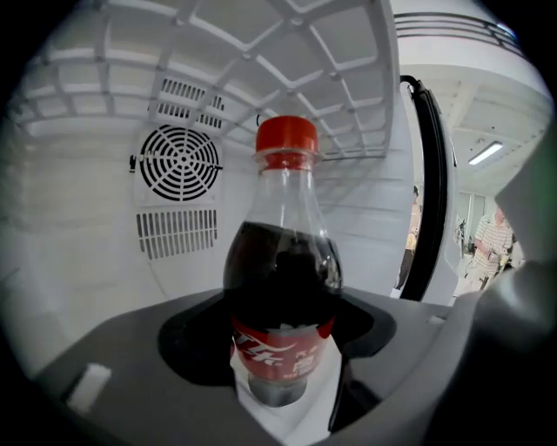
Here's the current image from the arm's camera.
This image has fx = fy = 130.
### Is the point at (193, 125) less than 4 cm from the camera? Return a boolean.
False

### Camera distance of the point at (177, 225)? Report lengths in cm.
Estimated at 11.7 cm.

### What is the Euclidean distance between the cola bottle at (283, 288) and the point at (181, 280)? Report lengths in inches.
Best guess: 5.2 in.

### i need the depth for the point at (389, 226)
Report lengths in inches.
Roughly 5.7 in from the viewpoint.

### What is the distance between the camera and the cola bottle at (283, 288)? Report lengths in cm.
The cola bottle at (283, 288) sits about 7.8 cm away.

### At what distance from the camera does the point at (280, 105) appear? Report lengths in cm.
The camera is 18.4 cm from the point at (280, 105).

